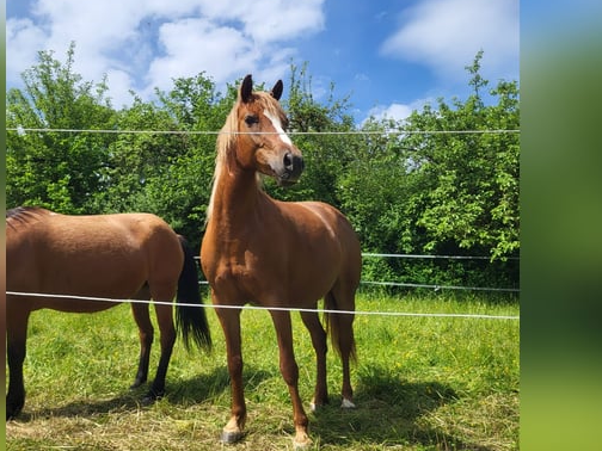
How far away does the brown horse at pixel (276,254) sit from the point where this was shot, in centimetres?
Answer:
The depth is 287.9 cm.
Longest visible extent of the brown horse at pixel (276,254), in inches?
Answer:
That's around 78.7 in.
